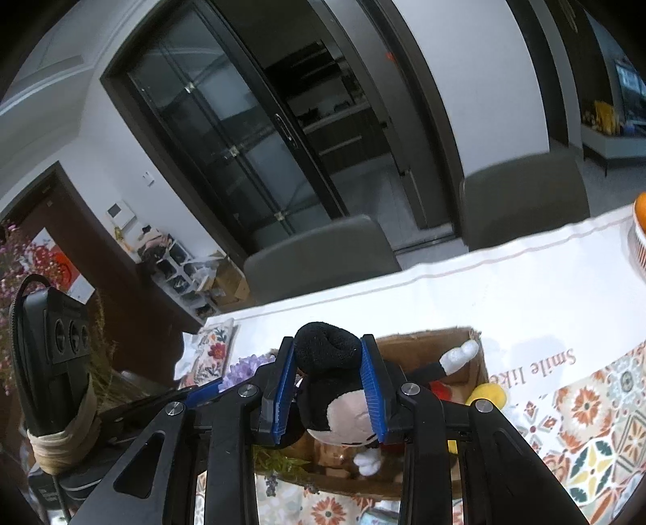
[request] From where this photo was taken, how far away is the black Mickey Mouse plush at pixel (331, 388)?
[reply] around 0.110 meters
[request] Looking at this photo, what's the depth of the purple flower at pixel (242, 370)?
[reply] around 0.154 meters
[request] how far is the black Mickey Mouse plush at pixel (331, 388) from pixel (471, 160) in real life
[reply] around 1.305 meters
